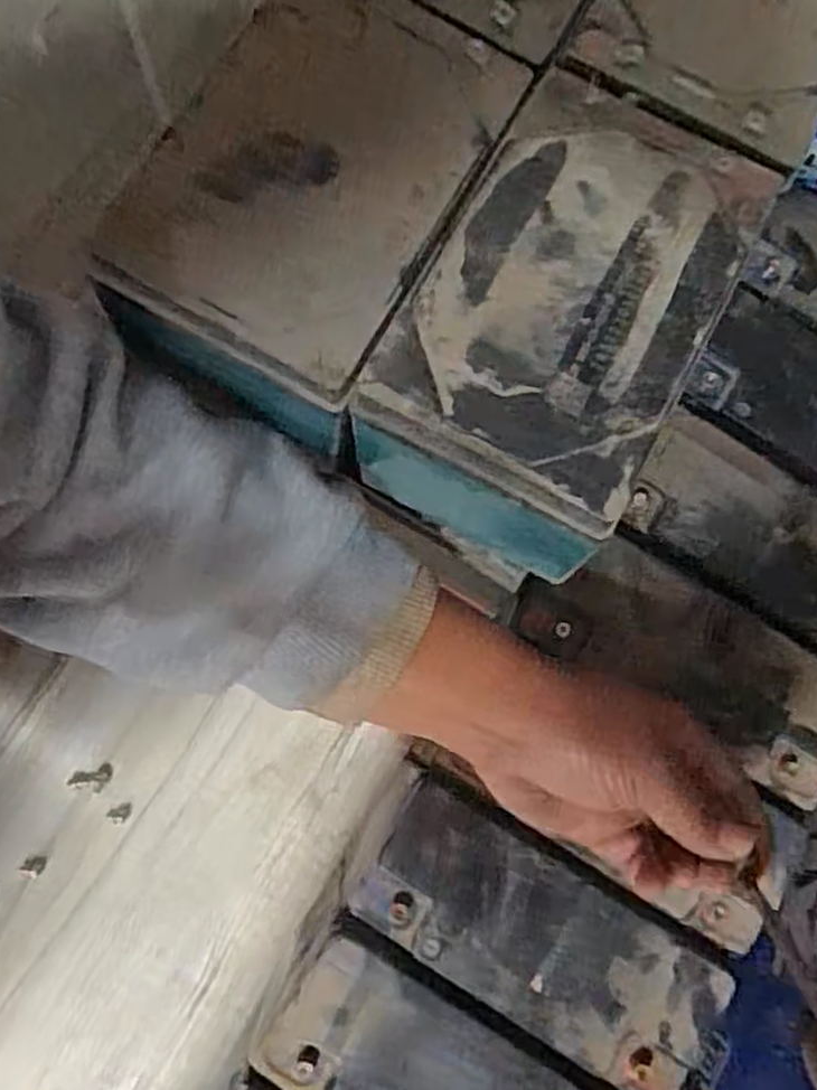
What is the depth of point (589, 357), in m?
0.28
